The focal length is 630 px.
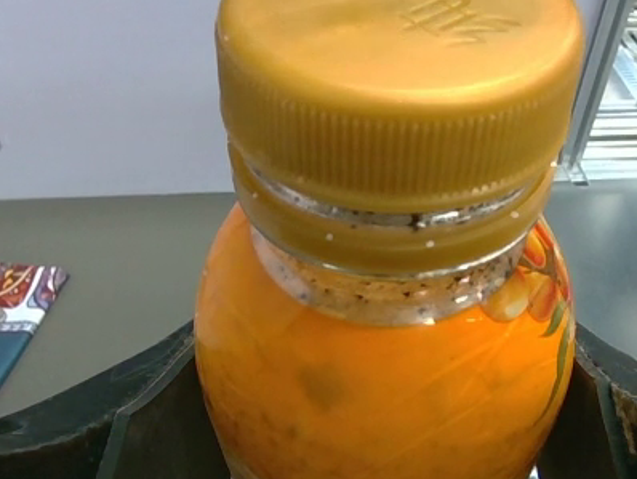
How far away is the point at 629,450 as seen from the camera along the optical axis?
0.079 m

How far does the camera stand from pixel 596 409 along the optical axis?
87 millimetres

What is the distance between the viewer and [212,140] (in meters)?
0.835

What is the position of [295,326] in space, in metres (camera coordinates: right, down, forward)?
(-0.003, 0.011, 0.081)

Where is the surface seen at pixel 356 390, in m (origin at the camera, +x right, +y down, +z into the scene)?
(0.005, 0.019, 0.079)

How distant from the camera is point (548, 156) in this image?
0.206 feet

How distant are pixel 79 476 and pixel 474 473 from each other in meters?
0.050

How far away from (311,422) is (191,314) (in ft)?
2.119

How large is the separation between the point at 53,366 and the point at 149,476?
0.639 metres

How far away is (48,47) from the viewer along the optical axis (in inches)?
29.58

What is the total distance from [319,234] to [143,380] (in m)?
0.045

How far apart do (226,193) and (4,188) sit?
0.988ft

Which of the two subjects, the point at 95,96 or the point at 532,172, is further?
the point at 95,96

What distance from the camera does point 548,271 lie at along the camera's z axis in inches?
3.50

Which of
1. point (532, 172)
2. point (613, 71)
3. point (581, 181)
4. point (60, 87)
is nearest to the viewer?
point (532, 172)

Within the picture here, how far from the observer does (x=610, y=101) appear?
0.990 meters

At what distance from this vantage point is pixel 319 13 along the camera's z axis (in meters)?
0.064

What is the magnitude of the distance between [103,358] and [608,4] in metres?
0.709

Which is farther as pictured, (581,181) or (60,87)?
(581,181)

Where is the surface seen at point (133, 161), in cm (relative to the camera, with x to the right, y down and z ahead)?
(-24.3, -10.4, 85.5)

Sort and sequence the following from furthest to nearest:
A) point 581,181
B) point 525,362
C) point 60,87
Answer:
point 581,181 → point 60,87 → point 525,362

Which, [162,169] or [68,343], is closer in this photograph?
[68,343]

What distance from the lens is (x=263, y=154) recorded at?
6.3cm
